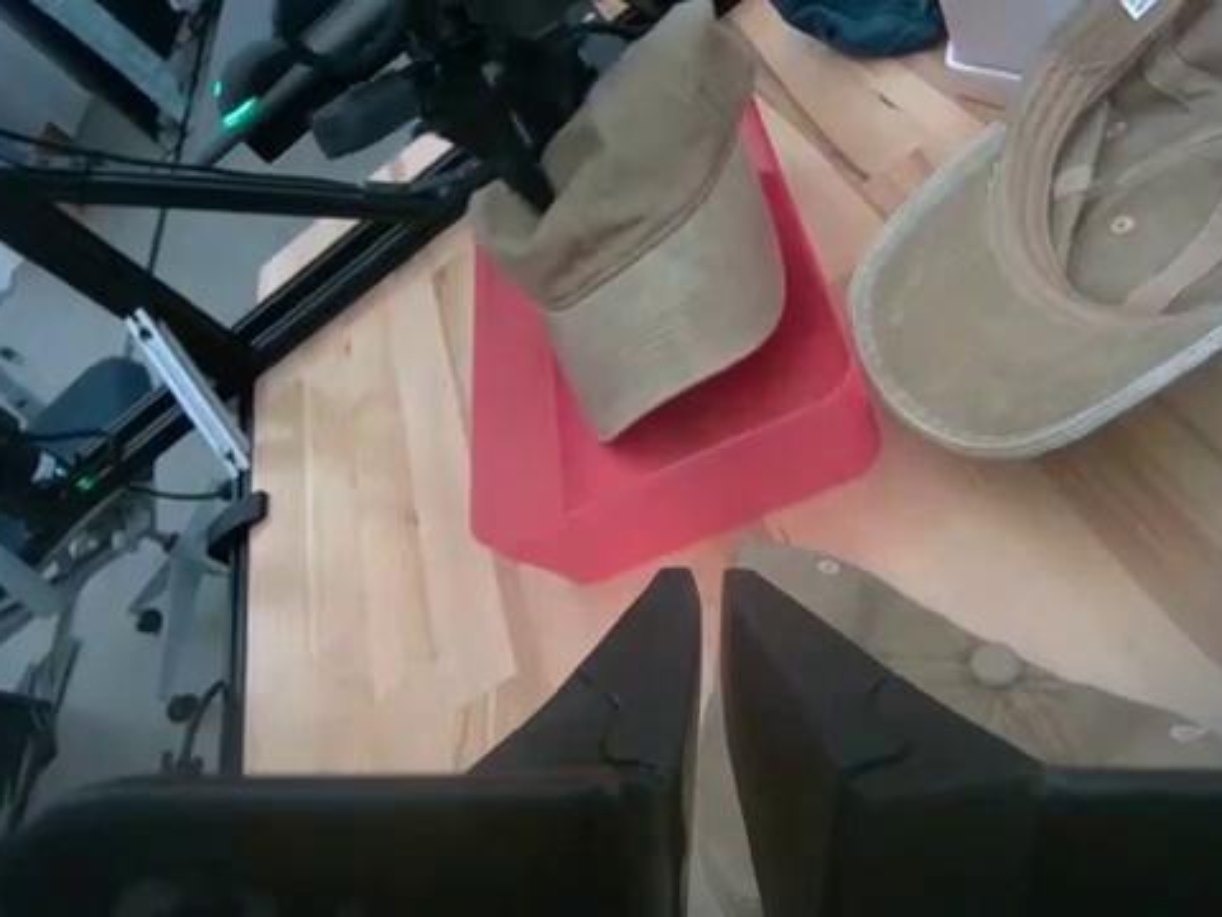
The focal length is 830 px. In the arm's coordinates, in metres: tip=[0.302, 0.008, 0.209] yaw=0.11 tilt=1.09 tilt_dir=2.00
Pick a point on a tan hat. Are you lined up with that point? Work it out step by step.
Tan hat: pixel (647, 271)
Spot straight below the gripper: (1031, 884)
Gap right in the image ≈ -0.080 m
Gap up in the image ≈ 0.242 m
Image right, in the arm's axes = (cos(yaw), sin(yaw)) = (cos(0.11), sin(0.11)) = (0.994, 0.110)
Image up, in the arm's axes = (-sin(yaw), cos(yaw)) = (-0.110, 0.994)
Move = gap right * image right + gap up * image up = -0.080 * (0.994, 0.110) + 0.242 * (-0.110, 0.994) = (-0.106, 0.232) m
Target = tip + move = (0.302, 0.008) + (-0.106, 0.232) = (0.196, 0.240) m
Distance to move = sqrt((-0.106)^2 + 0.232^2) = 0.255 m
Lined up (within 0.02 m)? 0.255 >= 0.02, so no
